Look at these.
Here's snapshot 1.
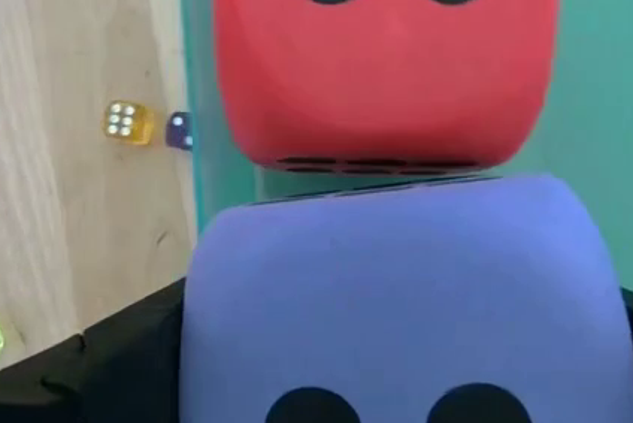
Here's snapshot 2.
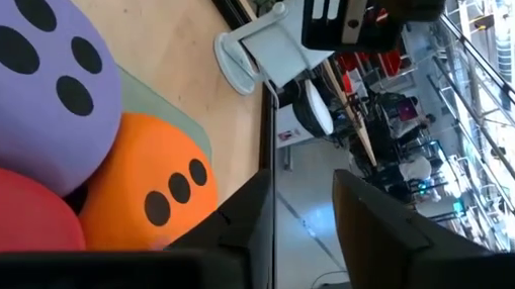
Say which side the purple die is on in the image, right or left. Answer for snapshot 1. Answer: Left
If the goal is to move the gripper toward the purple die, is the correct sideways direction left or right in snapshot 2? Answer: Left
